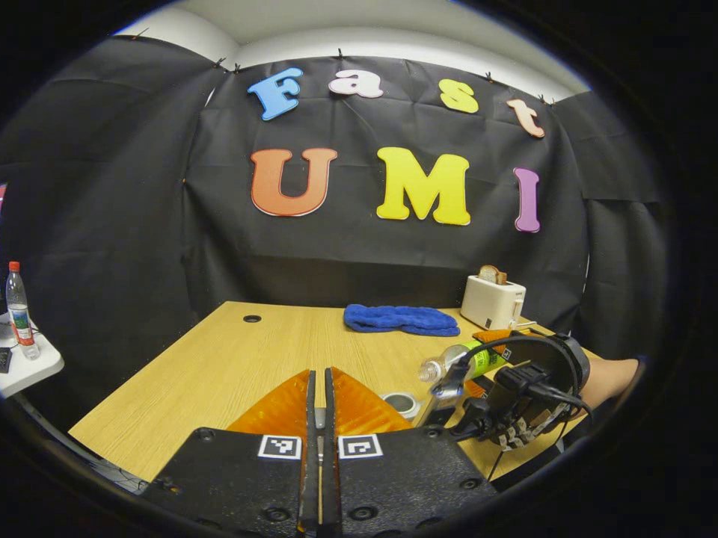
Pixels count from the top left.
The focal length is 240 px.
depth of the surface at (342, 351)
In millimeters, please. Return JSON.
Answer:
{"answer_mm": 502}
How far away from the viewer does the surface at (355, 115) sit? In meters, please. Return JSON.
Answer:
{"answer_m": 0.739}
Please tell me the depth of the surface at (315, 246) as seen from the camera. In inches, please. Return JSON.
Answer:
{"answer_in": 30.2}
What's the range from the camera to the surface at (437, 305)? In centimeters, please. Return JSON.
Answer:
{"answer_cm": 81.7}
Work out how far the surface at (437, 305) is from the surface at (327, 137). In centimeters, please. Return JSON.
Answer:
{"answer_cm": 79.3}
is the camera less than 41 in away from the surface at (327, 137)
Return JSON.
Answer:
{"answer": true}
